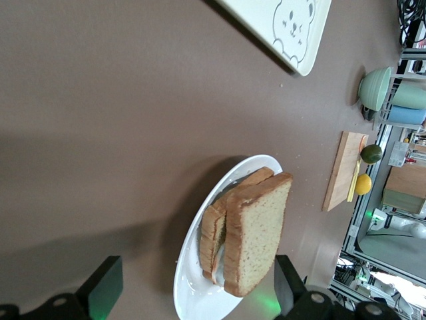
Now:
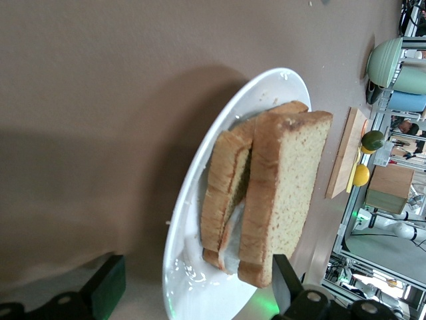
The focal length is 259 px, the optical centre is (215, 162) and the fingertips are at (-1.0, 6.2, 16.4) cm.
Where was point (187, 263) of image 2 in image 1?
[190, 280]
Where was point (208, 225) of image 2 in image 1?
[204, 257]
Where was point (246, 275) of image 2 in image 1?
[228, 289]
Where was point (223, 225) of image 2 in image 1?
[213, 257]
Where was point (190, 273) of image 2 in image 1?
[192, 286]
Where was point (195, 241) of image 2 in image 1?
[196, 266]
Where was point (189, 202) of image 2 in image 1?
[189, 248]
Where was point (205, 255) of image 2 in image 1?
[204, 273]
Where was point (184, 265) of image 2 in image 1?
[189, 282]
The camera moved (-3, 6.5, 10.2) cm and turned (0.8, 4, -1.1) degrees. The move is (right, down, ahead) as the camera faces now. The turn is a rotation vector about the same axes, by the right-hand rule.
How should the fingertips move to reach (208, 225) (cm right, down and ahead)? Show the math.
Match in image 1: (204, 257)
Lens distortion: small
Corrected for the turn = (204, 257) rotated by (-0.8, -4, 1.1) degrees = (184, 261)
Disparity in y = 261 − 225 = 36 px
Pixels from centre = 261 − 162 = 99 px
Depth = (focal length × move down − pixels from centre × move ahead) / disparity = (259 × 6.5 − 99 × 10.2) / 36 = (1683.5 − 1009.8) / 36 = 673.7 / 36 = 18.7 cm
Right of the camera = (x − centre x) × depth / focal length = (208 − 215) × 18.7 / 259 = -0.5 cm
Down from the camera = (y − centre y) × depth / focal length = (225 − 162) × 18.7 / 259 = 4.5 cm
Offset = (right, down, depth) − fingertips = (-0.5, 4.5, 18.7) − (-1.0, 6.2, 16.4) = (0.5, -1.7, 2.3) cm
Would closing now pinch that exact spot? no
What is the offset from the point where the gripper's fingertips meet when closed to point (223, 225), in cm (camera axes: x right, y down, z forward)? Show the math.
Match in image 1: (213, 257)
Lens distortion: small
Corrected for the turn = (213, 257) rotated by (-0.8, -4, 1.1) degrees = (193, 261)
Disparity in y = 261 − 225 = 36 px
Pixels from centre = 261 − 162 = 99 px
Depth = (focal length × move down − pixels from centre × move ahead) / disparity = (259 × 6.5 − 99 × 10.2) / 36 = (1683.5 − 1009.8) / 36 = 673.7 / 36 = 18.7 cm
Right of the camera = (x − centre x) × depth / focal length = (223 − 215) × 18.7 / 259 = 0.6 cm
Down from the camera = (y − centre y) × depth / focal length = (225 − 162) × 18.7 / 259 = 4.5 cm
Offset = (right, down, depth) − fingertips = (0.6, 4.5, 18.7) − (-1.0, 6.2, 16.4) = (1.6, -1.7, 2.3) cm
Would closing now pinch that exact spot? no
